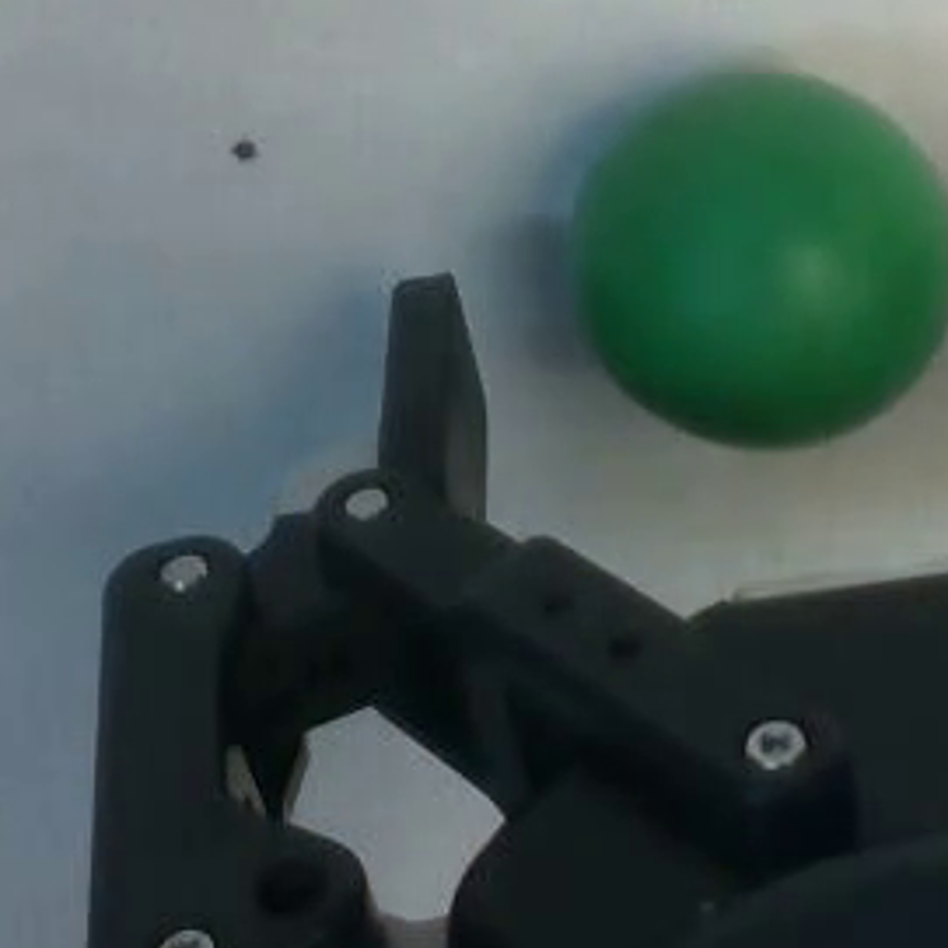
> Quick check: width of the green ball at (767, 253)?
roughly 4.4 centimetres
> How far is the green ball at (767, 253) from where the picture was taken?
roughly 22.6 centimetres
